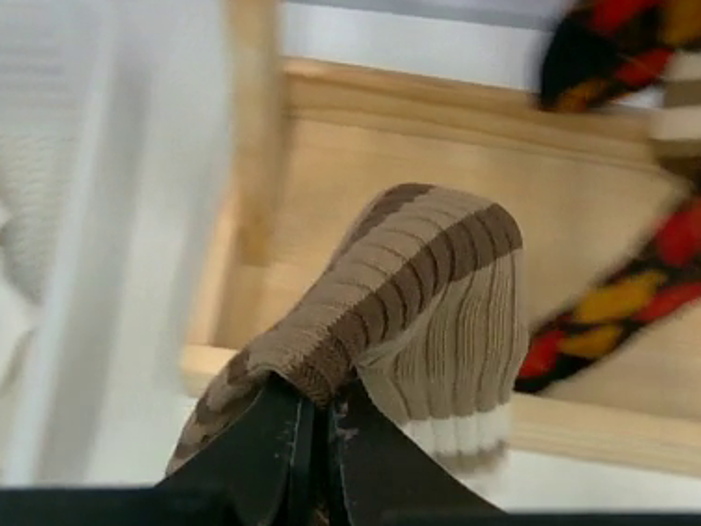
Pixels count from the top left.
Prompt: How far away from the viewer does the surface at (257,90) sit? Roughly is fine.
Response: 13 inches, roughly.

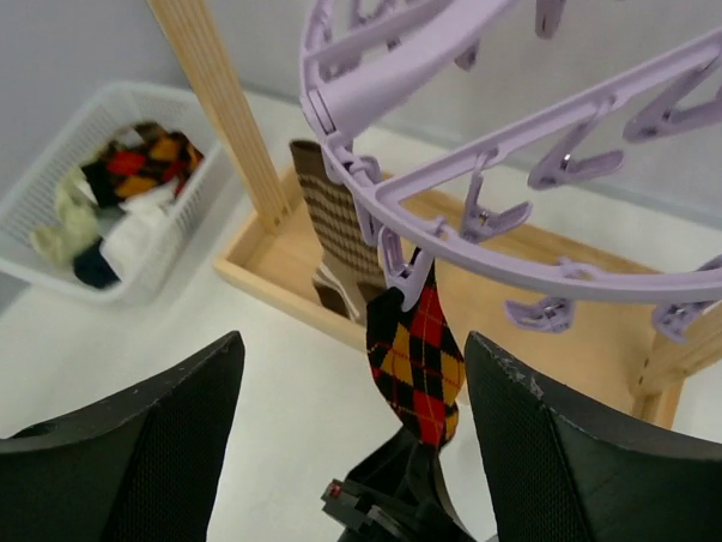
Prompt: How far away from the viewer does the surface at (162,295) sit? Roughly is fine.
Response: 27 inches, roughly.

